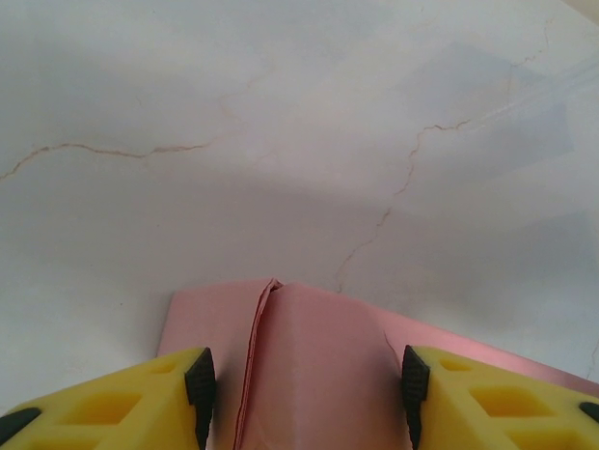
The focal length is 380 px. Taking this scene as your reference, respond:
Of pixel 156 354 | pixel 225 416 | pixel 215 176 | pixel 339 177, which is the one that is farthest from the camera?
pixel 339 177

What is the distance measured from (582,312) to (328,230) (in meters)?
0.287

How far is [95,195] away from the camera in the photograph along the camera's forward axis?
0.534 ft

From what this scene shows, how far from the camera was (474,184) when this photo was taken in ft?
0.987

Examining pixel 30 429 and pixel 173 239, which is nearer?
pixel 30 429

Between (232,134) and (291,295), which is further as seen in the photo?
(232,134)

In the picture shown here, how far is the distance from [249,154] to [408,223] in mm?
118

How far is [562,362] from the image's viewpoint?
31.5 centimetres

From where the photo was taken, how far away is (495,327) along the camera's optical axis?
0.917ft

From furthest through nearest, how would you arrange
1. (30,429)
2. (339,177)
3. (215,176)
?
(339,177) → (215,176) → (30,429)

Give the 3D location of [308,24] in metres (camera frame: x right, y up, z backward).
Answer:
(0.006, 0.130, -0.245)

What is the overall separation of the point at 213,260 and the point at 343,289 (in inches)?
3.06

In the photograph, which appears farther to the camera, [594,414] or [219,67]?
[219,67]

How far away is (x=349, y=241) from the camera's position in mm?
227

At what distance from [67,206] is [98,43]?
79 millimetres

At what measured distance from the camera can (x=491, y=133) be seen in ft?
1.078

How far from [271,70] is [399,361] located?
183 mm

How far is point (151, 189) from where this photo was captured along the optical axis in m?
0.175

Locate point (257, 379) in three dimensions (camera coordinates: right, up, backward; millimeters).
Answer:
(-10, -35, -85)

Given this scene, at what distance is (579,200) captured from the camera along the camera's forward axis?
15.25 inches

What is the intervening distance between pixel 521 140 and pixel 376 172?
19.4cm

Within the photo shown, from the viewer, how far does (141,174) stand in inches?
6.85

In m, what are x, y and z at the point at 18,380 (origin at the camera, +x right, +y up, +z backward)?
(-0.103, -0.057, -0.138)
